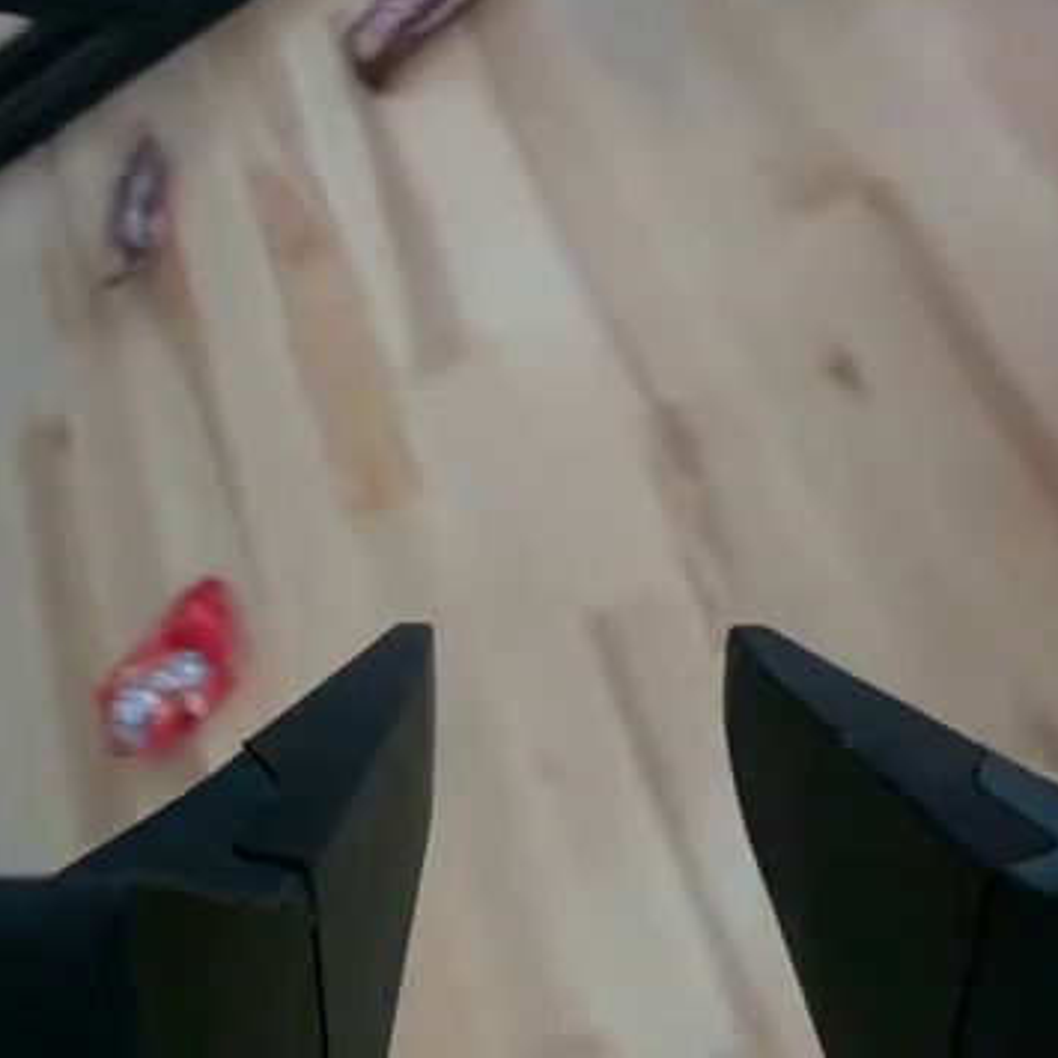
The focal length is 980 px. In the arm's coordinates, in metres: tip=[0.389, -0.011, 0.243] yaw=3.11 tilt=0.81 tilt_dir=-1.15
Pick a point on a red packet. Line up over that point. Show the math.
Red packet: pixel (165, 689)
Spot straight below the gripper: (858, 807)
Gap right in the picture ≈ -0.276 m
Gap up in the picture ≈ 0.052 m
Picture right, in the arm's axes = (cos(yaw), sin(yaw)) = (cos(3.11), sin(3.11)) = (-1.000, 0.032)
Picture up, in the arm's axes = (-sin(yaw), cos(yaw)) = (-0.032, -1.000)
Move = gap right × picture right + gap up × picture up = -0.276 × (-1.000, 0.032) + 0.052 × (-0.032, -1.000) = (0.274, -0.061) m
Target = tip + move = (0.389, -0.011) + (0.274, -0.061) = (0.663, -0.072) m
Distance to move = √(0.274² + (-0.061)²) = 0.281 m
Lined up before moving (within 0.02 m)? 0.281 ≥ 0.02, so no
